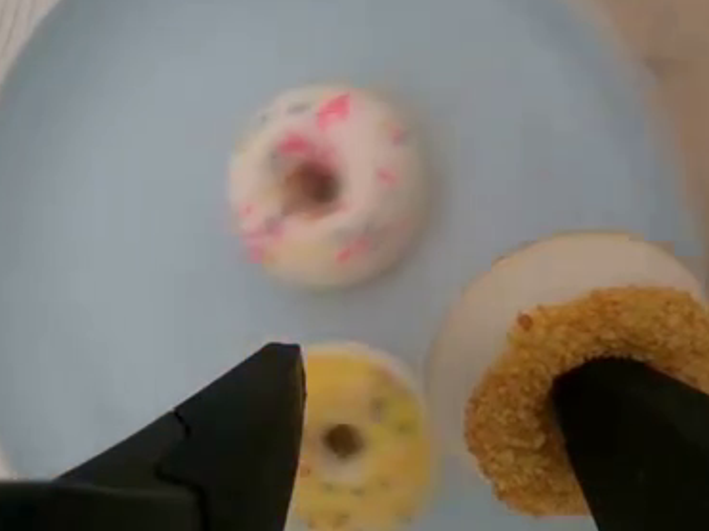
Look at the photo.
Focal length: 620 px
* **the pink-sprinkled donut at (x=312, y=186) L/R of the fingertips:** left
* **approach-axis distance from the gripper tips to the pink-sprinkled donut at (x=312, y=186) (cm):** 5
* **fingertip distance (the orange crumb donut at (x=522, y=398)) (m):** 0.02
